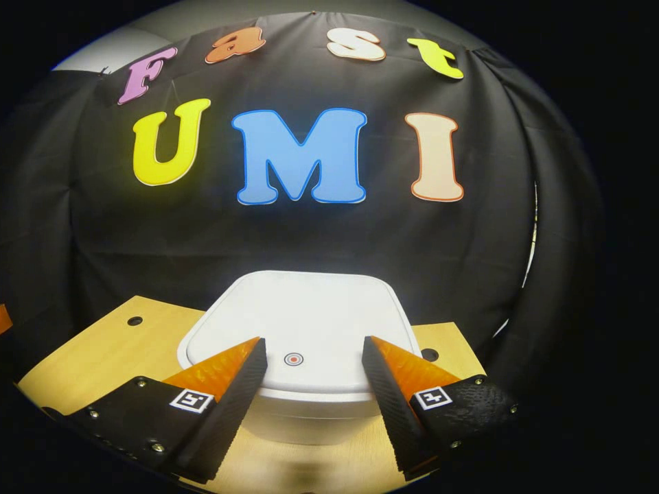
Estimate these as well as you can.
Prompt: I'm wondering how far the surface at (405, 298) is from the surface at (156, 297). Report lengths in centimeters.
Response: I'd say 84.5 cm.

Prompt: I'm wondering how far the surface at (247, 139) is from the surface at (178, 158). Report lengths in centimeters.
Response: I'd say 20.8 cm.

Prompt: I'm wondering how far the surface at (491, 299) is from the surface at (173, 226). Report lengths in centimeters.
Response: I'd say 106.5 cm.

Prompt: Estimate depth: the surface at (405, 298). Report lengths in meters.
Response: Approximately 0.623 m.

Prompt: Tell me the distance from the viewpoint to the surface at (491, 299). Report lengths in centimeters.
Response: Roughly 60.1 cm.

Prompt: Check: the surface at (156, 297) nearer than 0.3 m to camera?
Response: no

